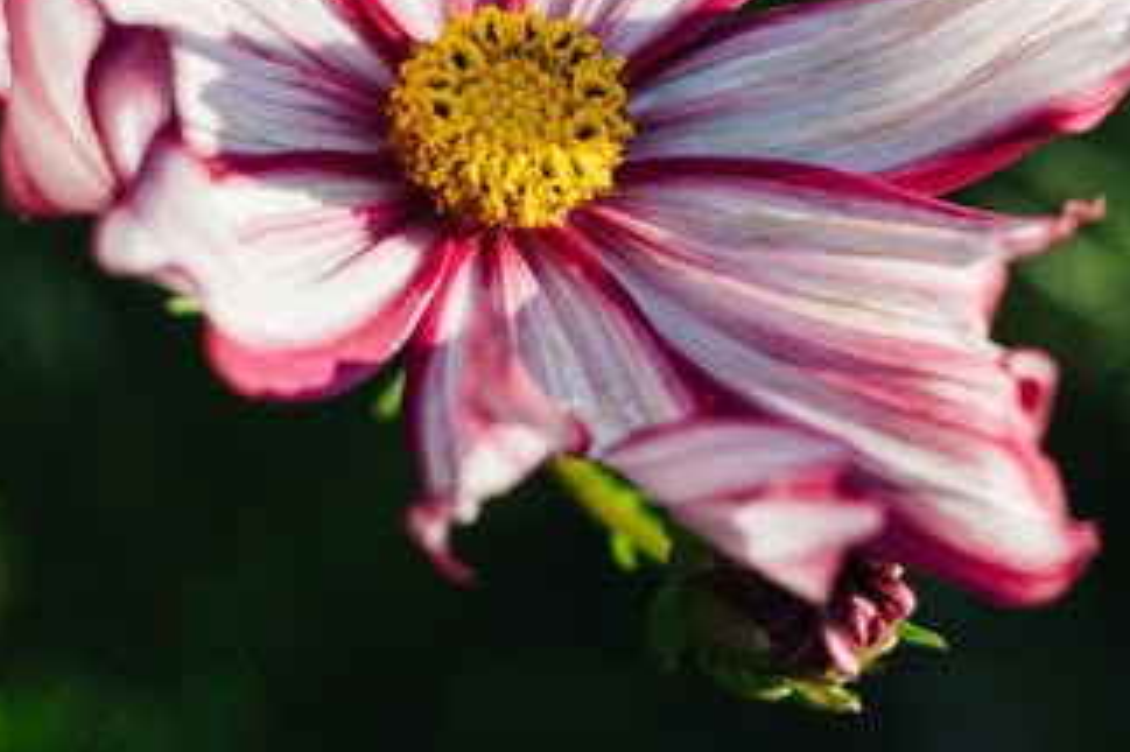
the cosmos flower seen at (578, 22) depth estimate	7.6 inches.
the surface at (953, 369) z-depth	6.4 inches.
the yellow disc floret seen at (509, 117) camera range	7.1 inches.
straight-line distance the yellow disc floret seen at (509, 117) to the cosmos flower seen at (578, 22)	0.6 inches.
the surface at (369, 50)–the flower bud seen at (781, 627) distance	1.8 inches.
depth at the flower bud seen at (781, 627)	6.4 inches.
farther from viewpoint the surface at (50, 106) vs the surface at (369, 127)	The surface at (369, 127).
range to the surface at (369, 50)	7.5 inches.
